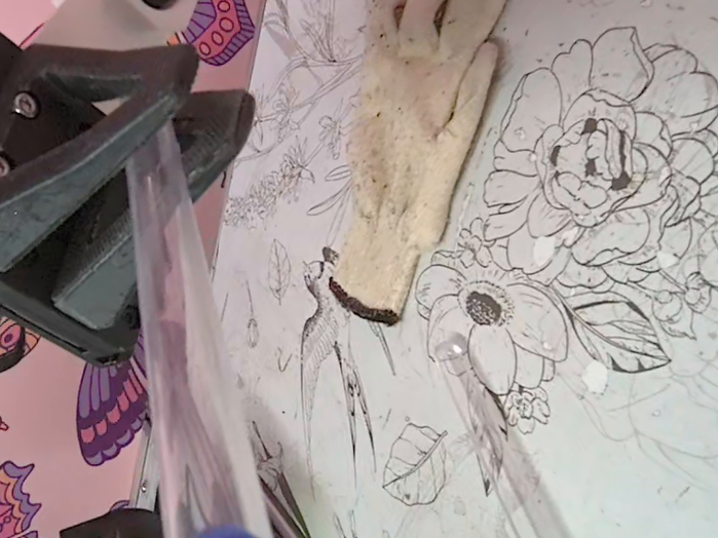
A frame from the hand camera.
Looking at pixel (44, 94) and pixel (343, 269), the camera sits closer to pixel (44, 94).
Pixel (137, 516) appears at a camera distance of 42.3 cm.
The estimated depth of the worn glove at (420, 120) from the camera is 39.7 cm.
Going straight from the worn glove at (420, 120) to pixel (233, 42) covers 36.2 cm.
